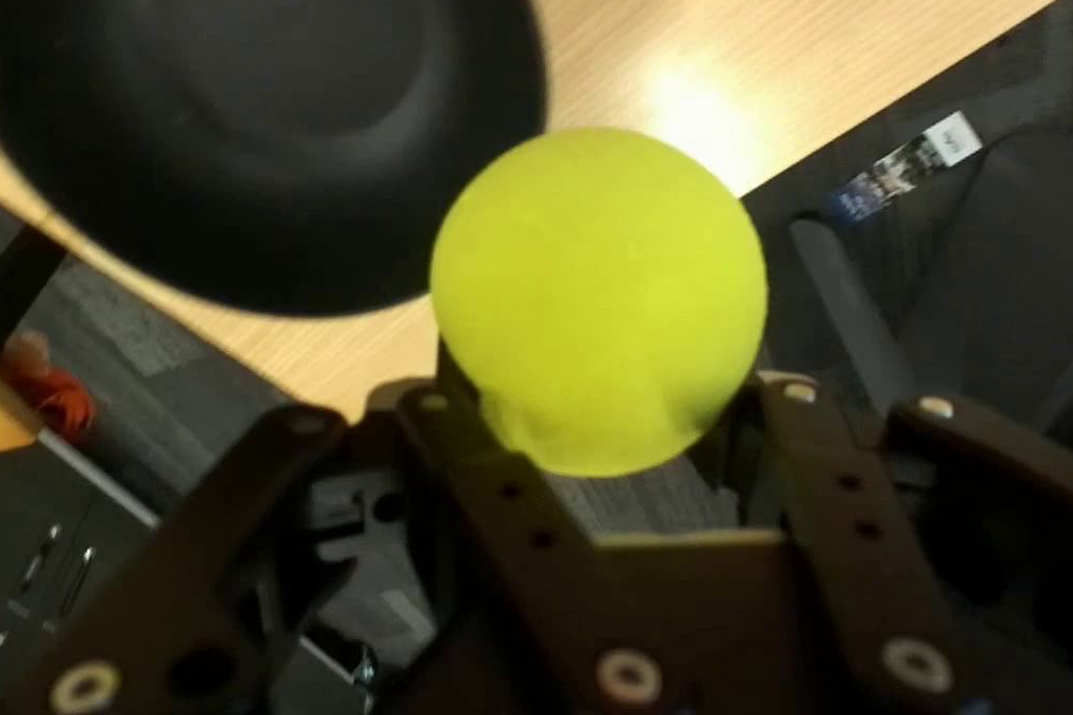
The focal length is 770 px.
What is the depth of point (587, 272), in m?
0.128
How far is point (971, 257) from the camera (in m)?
0.945
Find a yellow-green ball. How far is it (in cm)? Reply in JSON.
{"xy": [597, 282], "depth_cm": 12.8}
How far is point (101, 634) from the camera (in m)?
0.077
